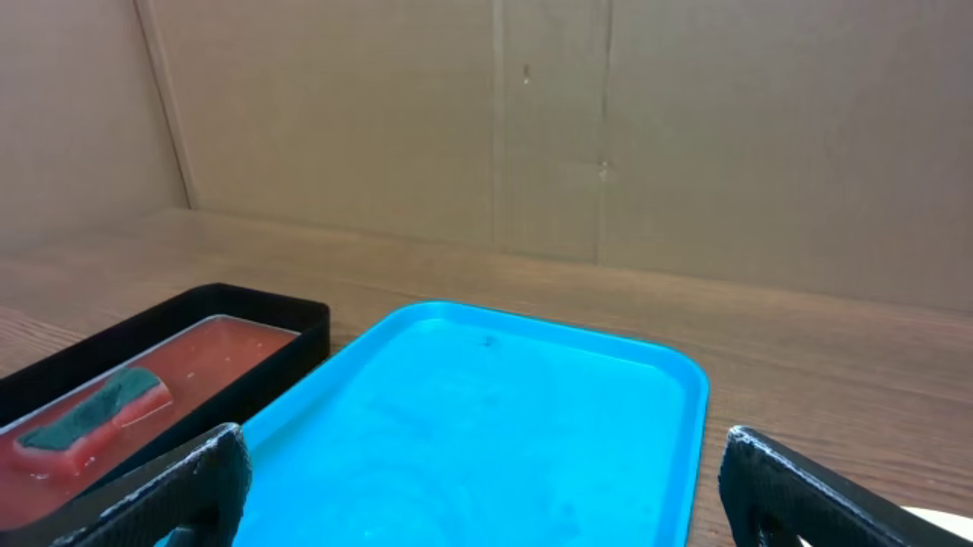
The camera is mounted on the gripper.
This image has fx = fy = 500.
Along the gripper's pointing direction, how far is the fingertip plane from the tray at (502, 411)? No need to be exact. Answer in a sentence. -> Moving straight along its axis, the tool tip reaches the level of the tray at (502, 411) after 9 in.
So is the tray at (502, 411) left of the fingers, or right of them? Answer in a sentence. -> To center on the tray at (502, 411), the arm must translate right.
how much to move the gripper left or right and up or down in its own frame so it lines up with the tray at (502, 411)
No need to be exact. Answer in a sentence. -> To line the gripper up with the tray at (502, 411) in its own frame, it should move 1 in right and 7 in down.
